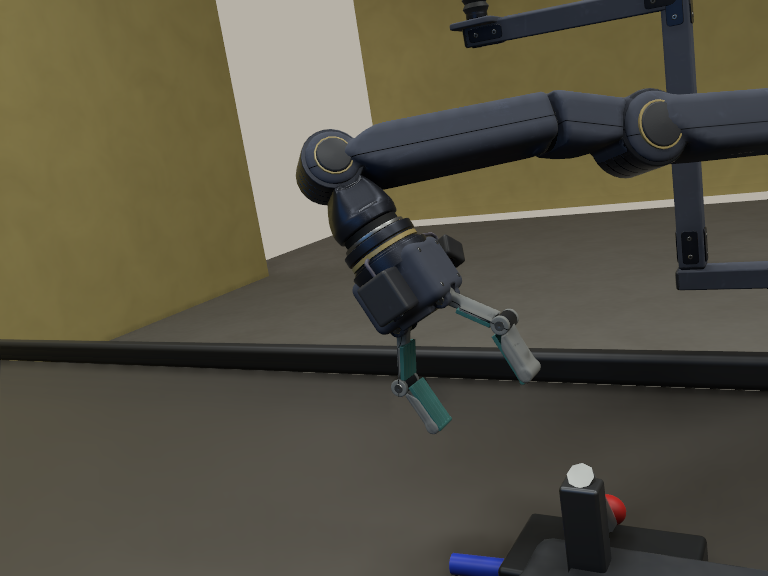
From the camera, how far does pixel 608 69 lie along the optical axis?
7655 millimetres

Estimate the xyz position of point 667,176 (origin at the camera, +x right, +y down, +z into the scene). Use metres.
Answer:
(2.953, -1.162, 7.650)

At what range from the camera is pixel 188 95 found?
612.3 centimetres

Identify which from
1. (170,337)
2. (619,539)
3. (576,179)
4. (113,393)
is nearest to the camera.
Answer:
(619,539)

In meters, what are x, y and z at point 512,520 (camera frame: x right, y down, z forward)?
(0.109, 0.198, 0.625)

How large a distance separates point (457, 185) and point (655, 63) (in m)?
2.55

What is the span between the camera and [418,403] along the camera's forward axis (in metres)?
0.61

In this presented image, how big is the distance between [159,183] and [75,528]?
540.8 centimetres

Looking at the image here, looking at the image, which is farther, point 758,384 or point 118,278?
point 118,278

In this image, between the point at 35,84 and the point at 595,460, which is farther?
the point at 35,84

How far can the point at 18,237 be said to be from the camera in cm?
478.2

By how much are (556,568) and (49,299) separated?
505.8 cm

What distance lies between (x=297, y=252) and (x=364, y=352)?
7.17 m

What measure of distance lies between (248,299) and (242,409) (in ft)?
16.84

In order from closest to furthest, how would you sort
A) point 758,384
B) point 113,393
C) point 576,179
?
point 758,384 → point 113,393 → point 576,179

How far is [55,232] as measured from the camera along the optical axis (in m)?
5.02

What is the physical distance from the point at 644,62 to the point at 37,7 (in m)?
5.60

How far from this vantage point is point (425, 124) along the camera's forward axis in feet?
1.99

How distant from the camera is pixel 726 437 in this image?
0.71 metres

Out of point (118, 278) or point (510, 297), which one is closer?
point (510, 297)

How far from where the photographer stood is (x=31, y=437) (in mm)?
1015

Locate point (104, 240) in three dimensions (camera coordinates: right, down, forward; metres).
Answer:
(-2.040, -0.347, 5.361)

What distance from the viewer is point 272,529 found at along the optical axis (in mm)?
672
